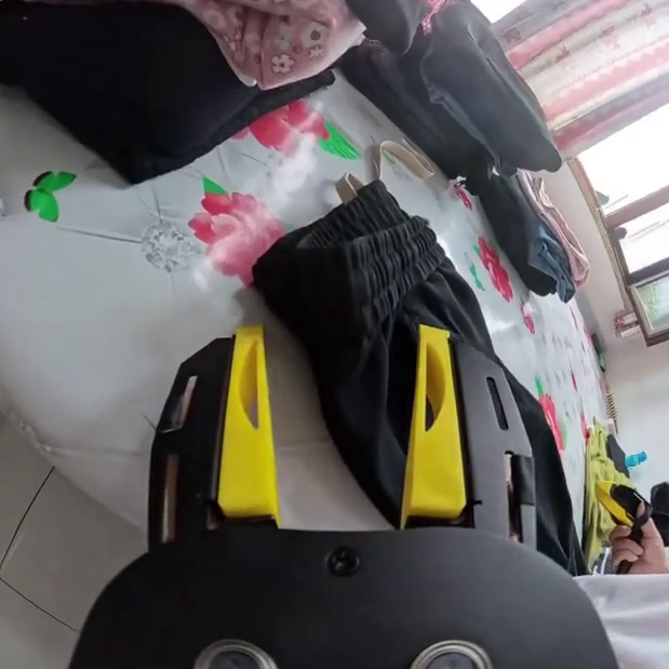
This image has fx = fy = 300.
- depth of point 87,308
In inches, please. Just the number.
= 4.8
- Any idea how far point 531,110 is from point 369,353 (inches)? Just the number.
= 23.2
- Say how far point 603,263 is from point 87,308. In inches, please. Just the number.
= 95.3
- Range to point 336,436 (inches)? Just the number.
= 7.2
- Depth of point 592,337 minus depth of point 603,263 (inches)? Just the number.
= 12.4
